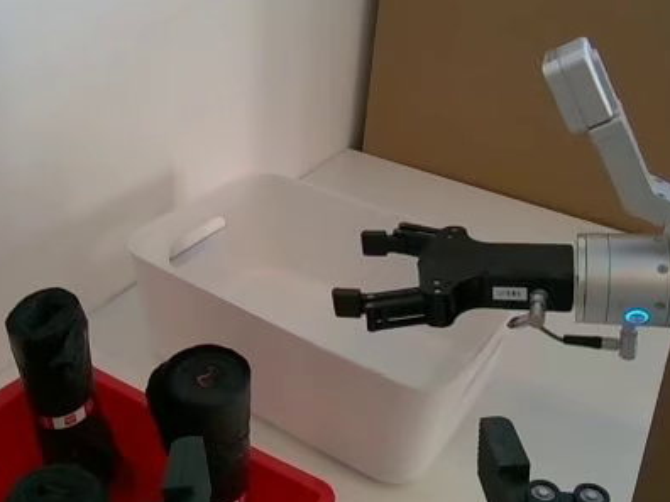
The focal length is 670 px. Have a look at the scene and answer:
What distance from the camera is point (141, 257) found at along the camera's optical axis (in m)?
0.531

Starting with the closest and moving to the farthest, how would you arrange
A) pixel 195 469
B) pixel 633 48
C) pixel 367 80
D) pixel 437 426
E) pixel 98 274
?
pixel 195 469 → pixel 437 426 → pixel 98 274 → pixel 633 48 → pixel 367 80

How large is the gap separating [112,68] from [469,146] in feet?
1.667

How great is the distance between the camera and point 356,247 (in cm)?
65.6

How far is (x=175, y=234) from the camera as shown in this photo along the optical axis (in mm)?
602

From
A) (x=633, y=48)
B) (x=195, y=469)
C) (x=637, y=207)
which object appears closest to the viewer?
(x=195, y=469)

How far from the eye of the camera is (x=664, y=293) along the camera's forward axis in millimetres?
392

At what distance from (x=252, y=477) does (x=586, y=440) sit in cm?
28.9

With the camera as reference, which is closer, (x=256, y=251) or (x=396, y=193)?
(x=256, y=251)

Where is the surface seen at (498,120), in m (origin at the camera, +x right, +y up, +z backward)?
(0.214, 0.171, -0.876)

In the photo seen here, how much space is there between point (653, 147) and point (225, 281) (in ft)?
1.733

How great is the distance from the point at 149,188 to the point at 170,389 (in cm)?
35.5

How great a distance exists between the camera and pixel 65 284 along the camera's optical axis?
1.979 feet

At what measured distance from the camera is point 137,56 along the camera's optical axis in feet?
1.923

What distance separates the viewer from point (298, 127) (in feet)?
2.863

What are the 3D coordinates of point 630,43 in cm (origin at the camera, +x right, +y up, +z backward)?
(33.9, 23.9, -76.5)

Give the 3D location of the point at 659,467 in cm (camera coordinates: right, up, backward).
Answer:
(47.0, -31.4, -98.6)

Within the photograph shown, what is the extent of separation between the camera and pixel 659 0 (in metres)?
0.734

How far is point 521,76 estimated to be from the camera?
83.9 centimetres

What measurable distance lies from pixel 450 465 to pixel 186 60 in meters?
0.441

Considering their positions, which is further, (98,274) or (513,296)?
(98,274)

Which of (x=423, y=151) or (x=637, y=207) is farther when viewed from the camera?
(x=423, y=151)

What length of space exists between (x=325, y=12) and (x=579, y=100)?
546 millimetres
